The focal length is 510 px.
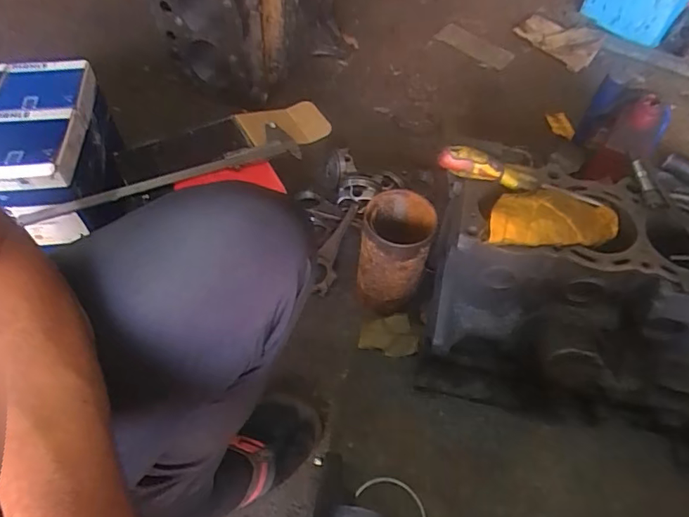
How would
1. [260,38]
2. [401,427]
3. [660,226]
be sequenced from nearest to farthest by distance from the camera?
[660,226], [401,427], [260,38]

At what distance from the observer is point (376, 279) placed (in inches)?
28.74

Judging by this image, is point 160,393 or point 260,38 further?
point 260,38

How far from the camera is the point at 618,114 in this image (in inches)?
32.99

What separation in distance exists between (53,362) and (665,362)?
0.672 meters

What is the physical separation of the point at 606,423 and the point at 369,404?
0.333 meters

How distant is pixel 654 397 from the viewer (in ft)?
2.183

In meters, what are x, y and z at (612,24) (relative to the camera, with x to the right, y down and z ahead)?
(0.654, -0.570, 1.236)

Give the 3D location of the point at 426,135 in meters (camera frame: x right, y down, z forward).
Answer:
(0.165, -0.247, 1.021)

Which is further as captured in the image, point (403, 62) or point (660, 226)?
point (403, 62)

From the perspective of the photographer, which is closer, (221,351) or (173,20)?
(221,351)

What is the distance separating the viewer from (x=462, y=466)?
26.68 inches

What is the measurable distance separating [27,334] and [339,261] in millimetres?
608

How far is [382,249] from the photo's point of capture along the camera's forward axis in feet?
2.187

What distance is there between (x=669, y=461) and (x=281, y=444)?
1.712 ft

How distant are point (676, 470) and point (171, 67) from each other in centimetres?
119.2

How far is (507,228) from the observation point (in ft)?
1.743

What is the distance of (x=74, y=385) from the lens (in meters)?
0.284

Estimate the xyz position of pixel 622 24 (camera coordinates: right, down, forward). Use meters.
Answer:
(0.664, -0.559, 1.211)

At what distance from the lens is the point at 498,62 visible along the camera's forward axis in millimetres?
1186

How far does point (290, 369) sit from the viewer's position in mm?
745

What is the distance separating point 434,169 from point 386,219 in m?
0.268

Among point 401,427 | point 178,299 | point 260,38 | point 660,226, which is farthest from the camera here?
point 260,38
